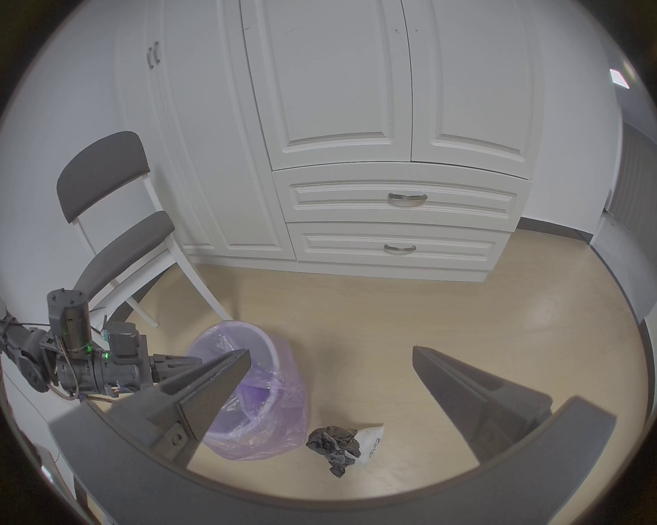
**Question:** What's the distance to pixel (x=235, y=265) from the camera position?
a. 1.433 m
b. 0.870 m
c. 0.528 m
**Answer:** b

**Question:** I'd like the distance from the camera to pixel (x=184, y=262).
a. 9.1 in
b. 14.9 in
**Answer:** b

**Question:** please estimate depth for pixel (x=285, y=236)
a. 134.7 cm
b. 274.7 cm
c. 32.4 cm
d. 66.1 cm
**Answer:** d

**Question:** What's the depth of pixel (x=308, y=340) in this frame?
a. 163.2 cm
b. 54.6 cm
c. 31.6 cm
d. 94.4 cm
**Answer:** b

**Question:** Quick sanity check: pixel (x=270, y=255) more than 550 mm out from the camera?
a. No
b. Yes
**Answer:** b

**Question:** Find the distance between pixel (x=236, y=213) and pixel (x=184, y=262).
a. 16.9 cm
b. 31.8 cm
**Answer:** b

